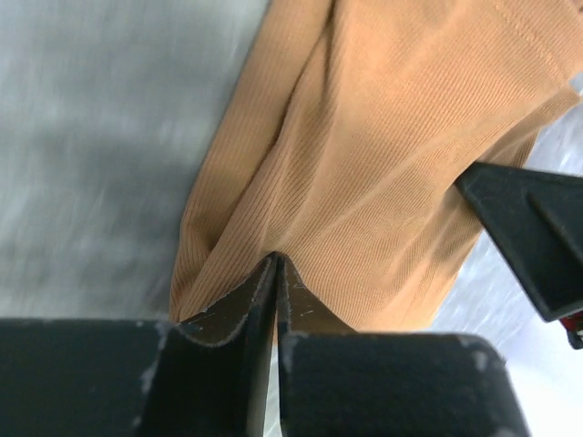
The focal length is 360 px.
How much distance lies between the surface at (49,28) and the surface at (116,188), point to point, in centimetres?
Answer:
Best guess: 4.2 centimetres.
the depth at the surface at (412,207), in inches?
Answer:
Looks like 6.7 inches.
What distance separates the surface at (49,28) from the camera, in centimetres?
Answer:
7.8 centimetres.
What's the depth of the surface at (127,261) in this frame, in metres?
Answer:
Approximately 0.116 metres.
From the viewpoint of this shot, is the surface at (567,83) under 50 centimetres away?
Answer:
Yes
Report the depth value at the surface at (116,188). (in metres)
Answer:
It's about 0.103 metres away.
